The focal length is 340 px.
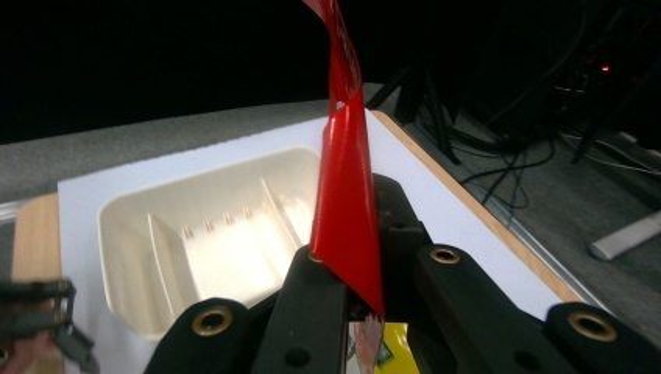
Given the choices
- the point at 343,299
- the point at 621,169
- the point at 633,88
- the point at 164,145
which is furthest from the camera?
the point at 621,169

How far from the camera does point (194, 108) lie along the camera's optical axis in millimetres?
1388

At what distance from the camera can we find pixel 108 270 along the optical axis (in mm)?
288

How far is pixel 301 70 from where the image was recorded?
4.815 feet

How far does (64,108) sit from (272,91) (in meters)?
0.755

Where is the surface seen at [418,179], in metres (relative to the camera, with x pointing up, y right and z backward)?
(0.012, 0.138, -0.519)

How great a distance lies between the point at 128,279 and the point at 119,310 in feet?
0.186

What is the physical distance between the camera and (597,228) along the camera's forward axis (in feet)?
4.350

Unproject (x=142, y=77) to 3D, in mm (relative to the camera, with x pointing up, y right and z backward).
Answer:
(395, -664, -1198)

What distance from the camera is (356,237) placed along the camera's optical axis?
0.243 ft

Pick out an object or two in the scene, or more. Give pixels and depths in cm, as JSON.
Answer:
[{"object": "tray", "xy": [211, 234], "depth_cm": 41.6}, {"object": "red packet", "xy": [343, 204], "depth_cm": 7.5}]

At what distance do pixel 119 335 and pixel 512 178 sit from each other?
1547 mm

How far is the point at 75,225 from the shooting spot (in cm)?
41.2

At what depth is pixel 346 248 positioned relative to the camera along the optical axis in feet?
0.239

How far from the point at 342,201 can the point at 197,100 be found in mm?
1444

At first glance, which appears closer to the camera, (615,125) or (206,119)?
(206,119)

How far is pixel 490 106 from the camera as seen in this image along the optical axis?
1.509 m

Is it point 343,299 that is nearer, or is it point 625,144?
point 343,299
